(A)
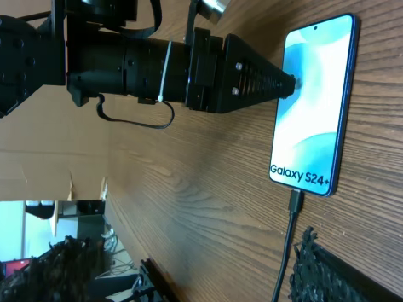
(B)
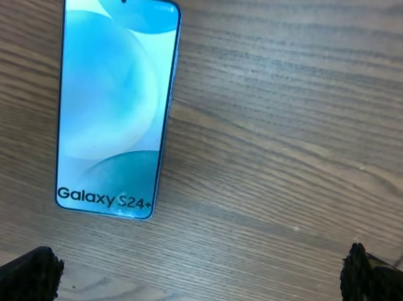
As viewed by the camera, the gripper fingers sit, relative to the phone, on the right.
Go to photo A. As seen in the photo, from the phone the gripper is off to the left.
